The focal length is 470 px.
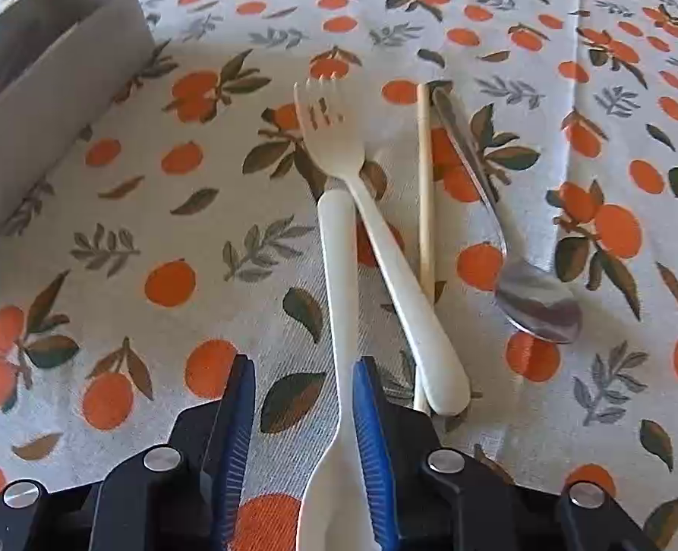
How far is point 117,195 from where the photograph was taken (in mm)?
197

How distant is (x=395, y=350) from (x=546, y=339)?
5.3cm

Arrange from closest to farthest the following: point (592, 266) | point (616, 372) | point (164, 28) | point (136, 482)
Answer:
point (136, 482) → point (616, 372) → point (592, 266) → point (164, 28)

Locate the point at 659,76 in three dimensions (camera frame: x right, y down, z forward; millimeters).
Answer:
(213, -126, 233)

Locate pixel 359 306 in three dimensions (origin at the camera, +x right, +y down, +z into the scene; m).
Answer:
(0.007, 0.011, 0.163)

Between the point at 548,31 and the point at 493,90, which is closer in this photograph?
the point at 493,90

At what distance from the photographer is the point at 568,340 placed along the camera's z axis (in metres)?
0.148

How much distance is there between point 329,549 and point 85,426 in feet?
0.308

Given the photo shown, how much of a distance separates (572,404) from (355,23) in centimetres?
24.3

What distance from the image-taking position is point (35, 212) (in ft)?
0.642

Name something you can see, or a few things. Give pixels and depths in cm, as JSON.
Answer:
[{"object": "white spoon", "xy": [344, 473], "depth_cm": 13.2}, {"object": "metal tray", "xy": [2, 102], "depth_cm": 16.5}]

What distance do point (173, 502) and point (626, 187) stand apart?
0.707ft

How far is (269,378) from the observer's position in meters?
0.151

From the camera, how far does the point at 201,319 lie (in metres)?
0.163

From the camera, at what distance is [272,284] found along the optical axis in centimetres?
17.0

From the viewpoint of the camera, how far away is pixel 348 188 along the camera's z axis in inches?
7.44

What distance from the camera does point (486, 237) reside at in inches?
6.93

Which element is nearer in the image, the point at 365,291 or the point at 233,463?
the point at 233,463
